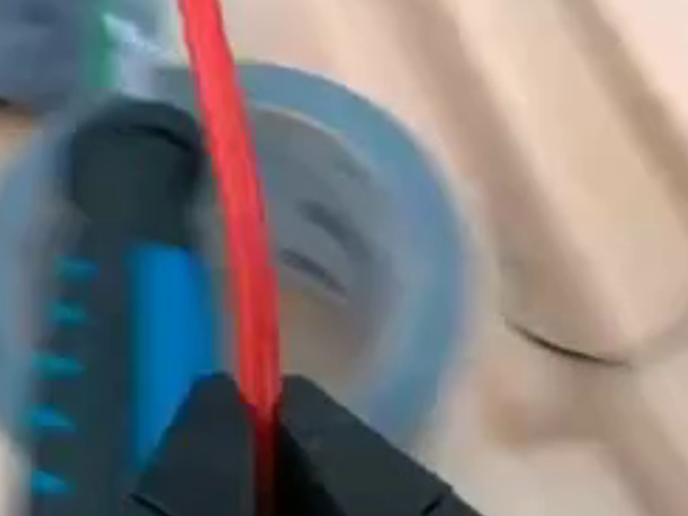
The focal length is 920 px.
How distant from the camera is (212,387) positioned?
0.099 metres

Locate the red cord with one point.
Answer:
(252,339)

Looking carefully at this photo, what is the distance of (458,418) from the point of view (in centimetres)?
24.6

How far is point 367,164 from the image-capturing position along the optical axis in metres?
0.196

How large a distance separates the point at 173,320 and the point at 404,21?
19.4 cm

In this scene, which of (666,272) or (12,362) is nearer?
(12,362)

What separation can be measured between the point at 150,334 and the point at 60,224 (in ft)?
0.142

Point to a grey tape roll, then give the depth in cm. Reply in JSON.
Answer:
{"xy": [351, 195], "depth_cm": 20.5}

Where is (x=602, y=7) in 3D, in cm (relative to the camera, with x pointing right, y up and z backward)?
(8.1, 8.1, -31.7)

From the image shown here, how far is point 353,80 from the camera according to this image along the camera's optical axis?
0.988ft

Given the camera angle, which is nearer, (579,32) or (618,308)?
(618,308)

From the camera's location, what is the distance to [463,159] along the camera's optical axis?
28.6cm

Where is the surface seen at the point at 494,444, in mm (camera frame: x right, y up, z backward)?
(37, -47, -243)

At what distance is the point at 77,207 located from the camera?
0.554ft

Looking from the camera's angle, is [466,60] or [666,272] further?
[466,60]

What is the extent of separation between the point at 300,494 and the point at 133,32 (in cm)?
15.1

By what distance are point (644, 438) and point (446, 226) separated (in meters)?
0.093

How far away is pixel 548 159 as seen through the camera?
0.286 m

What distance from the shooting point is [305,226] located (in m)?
0.224
